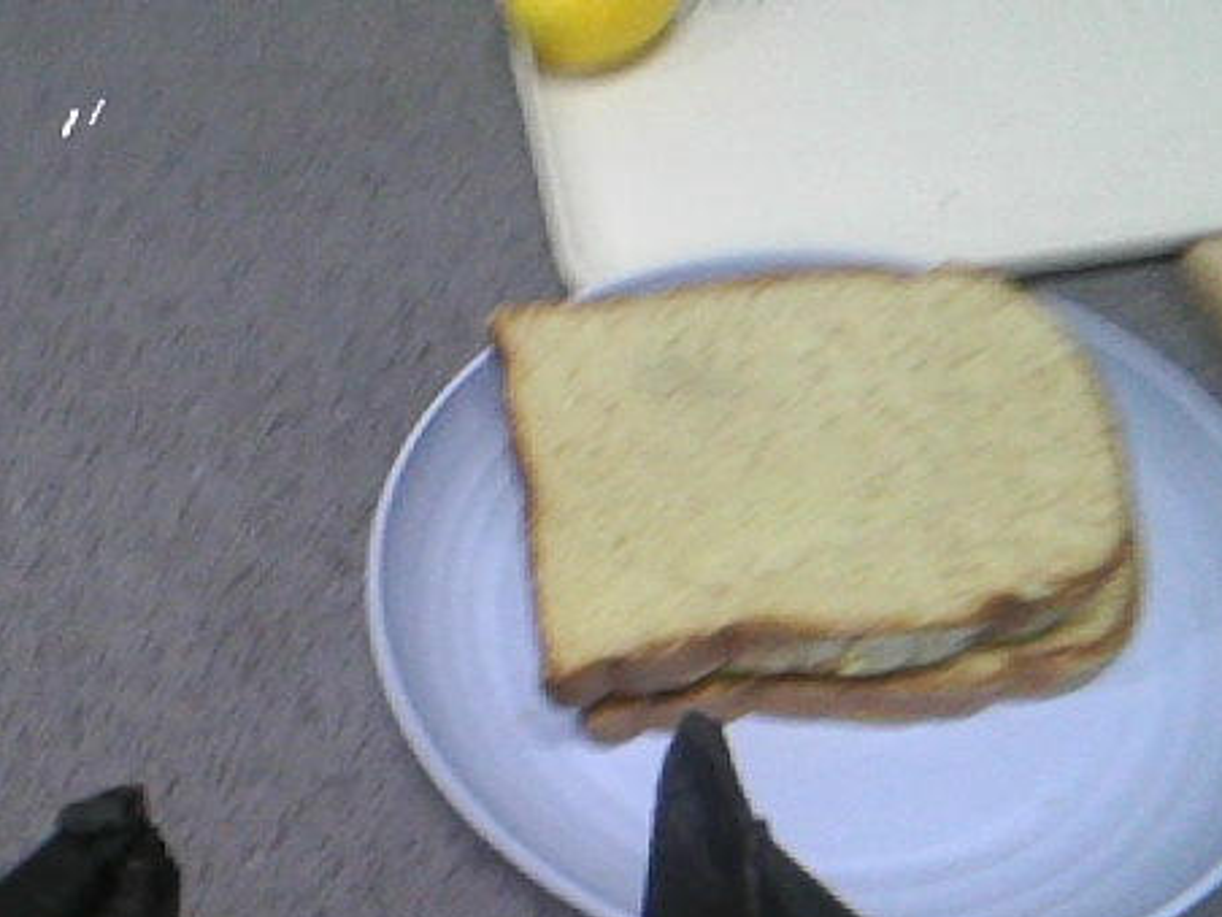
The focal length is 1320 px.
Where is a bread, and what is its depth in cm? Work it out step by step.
Location: (823, 472)
Edges: (529, 508), (1117, 441)
Size in pixels = √((1117 − 529)² + (508 − 441)²) = 592 px
Physical size ≈ 13.7 cm
Distance from the camera = focal length × physical size ÷ size in pixels = 1320 × 13.7 ÷ 592 = 30.5 cm
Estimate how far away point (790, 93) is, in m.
0.480
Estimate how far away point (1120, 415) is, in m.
0.355
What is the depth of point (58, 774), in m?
0.361
